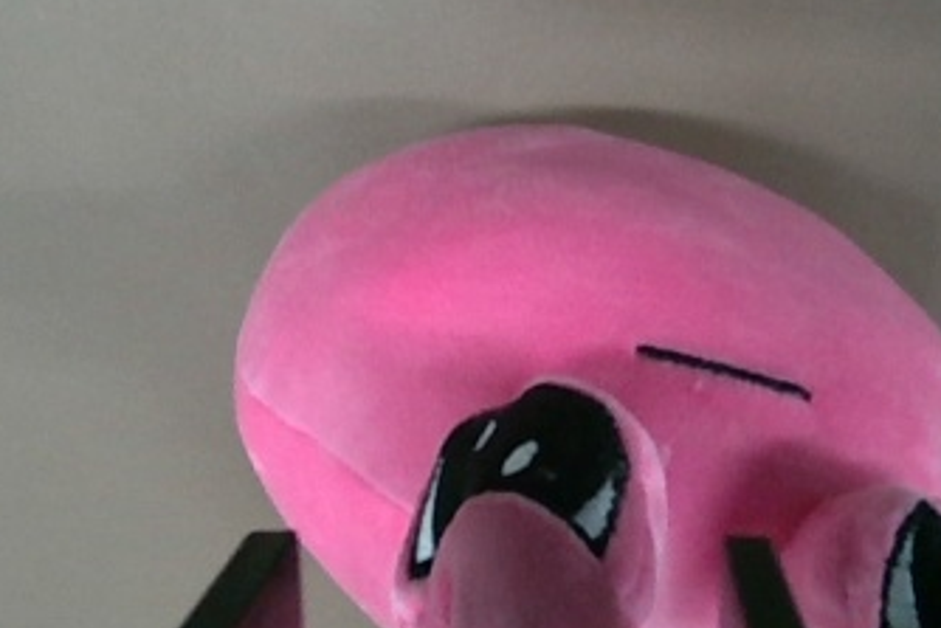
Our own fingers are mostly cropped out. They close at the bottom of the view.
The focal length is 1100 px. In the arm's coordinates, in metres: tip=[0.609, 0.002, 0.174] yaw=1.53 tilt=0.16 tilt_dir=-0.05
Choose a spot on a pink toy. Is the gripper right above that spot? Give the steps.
Pink toy: at (550, 356)
Where the gripper would land: (506, 624)
Gap right in the picture ≈ 0.007 m
Gap up in the picture ≈ 0.026 m
Picture right, in the arm's axes = (cos(yaw), sin(yaw)) = (cos(1.53), sin(1.53)) = (0.041, 0.999)
Picture up, in the arm's axes = (-sin(yaw), cos(yaw)) = (-0.999, 0.041)
Move = gap right × picture right + gap up × picture up = 0.007 × (0.041, 0.999) + 0.026 × (-0.999, 0.041) = (-0.026, 0.008) m
Target = tip + move = (0.609, 0.002) + (-0.026, 0.008) = (0.583, 0.010) m
Length of the move = √((-0.026)² + 0.008²) = 0.027 m
Lined up (within 0.02 m)? 0.027 ≥ 0.02, so no
